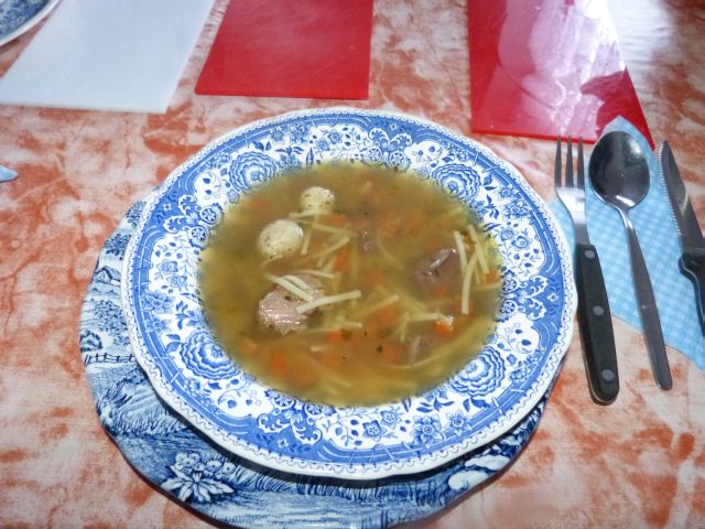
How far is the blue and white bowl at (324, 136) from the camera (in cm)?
28.0
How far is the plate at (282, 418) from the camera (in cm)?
28.0
